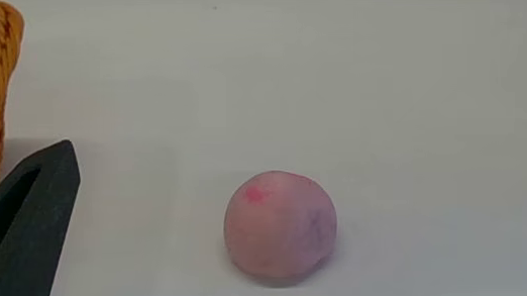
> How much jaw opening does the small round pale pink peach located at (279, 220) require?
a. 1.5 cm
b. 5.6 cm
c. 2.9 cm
b.
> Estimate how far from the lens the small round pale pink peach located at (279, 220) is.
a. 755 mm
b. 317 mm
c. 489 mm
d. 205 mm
b.
